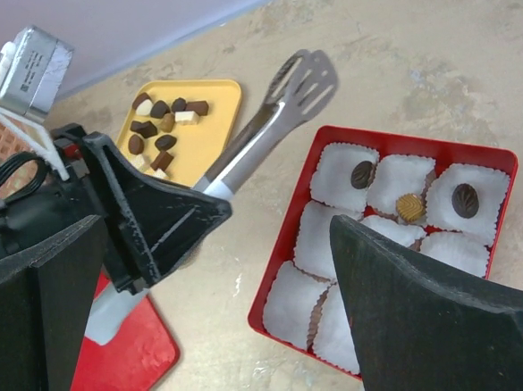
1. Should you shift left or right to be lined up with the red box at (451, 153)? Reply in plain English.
Should be right.
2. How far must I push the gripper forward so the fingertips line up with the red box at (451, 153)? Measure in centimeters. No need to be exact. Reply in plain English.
About 20 cm.
